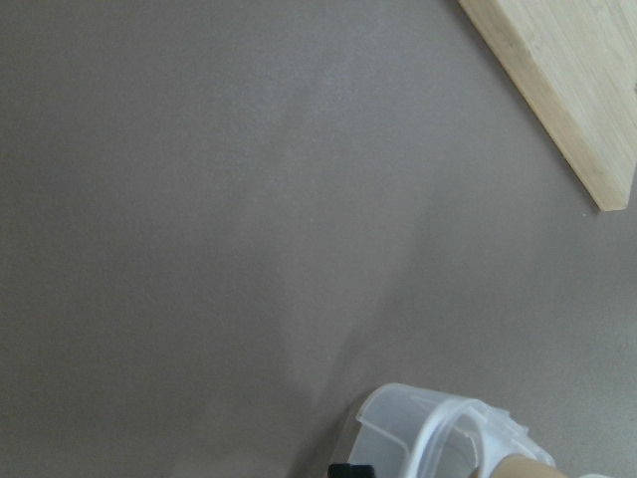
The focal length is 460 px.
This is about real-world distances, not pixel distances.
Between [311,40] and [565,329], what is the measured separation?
236 millimetres

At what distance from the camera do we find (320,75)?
0.595ft

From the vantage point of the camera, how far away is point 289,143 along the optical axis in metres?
0.171

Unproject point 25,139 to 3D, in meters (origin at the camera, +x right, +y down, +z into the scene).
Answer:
(-0.077, -0.027, 0.121)

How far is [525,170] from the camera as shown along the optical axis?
27.0cm

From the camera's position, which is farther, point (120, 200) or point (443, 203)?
point (443, 203)

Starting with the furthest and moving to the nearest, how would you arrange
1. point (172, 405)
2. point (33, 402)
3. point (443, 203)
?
1. point (443, 203)
2. point (172, 405)
3. point (33, 402)

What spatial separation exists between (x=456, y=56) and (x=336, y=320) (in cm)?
15.0

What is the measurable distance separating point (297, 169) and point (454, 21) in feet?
0.430

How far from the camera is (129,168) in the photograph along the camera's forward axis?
136 millimetres

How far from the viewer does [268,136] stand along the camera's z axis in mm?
166

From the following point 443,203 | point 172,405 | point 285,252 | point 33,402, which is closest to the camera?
point 33,402

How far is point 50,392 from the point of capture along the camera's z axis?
0.121 metres

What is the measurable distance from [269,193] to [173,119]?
40mm

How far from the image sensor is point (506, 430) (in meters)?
0.172

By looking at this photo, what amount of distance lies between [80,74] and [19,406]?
0.090m

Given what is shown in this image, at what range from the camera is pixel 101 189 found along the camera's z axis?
131 mm

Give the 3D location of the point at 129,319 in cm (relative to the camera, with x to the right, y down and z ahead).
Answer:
(-5.5, 2.2, 13.4)

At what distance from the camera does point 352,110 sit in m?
0.191

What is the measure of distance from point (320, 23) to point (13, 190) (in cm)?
12.5

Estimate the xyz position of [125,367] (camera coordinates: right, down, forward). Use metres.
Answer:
(-0.055, 0.036, 0.133)

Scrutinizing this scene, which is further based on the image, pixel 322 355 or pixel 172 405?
pixel 322 355

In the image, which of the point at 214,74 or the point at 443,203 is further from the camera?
the point at 443,203
